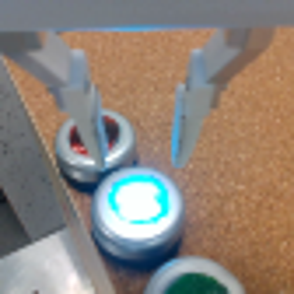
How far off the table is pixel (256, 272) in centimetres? ~0.0 cm
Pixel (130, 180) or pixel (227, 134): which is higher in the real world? Pixel (130, 180)
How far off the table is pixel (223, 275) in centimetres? ~3.3 cm
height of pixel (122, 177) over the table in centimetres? ~4.3 cm
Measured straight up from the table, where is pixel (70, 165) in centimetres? ~3.0 cm
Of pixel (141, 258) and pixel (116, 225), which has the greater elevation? Pixel (116, 225)
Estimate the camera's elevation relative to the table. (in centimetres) ~26.1 cm
